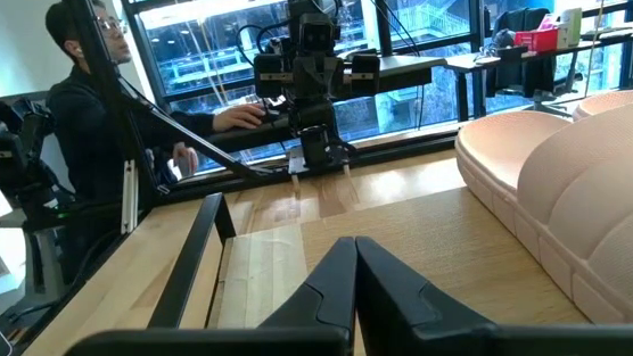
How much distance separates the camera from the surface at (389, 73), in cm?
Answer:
About 108.9 cm from the camera.
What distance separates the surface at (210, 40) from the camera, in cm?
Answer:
Somewhere near 339.1 cm.
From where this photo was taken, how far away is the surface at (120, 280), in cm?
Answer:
Looks like 51.8 cm.
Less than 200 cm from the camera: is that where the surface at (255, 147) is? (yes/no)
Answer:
yes
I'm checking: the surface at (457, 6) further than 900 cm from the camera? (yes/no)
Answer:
no
